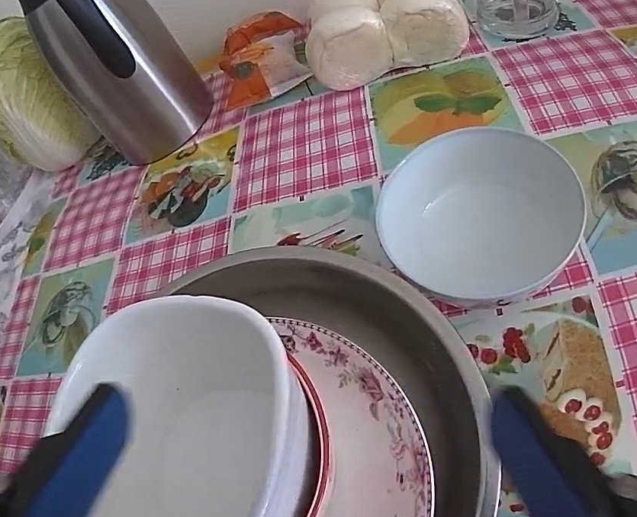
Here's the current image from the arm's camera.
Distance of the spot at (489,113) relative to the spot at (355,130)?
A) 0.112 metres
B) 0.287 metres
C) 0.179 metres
A
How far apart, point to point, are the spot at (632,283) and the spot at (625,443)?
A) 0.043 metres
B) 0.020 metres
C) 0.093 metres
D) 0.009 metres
C
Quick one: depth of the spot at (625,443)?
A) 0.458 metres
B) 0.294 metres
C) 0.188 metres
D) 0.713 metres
C
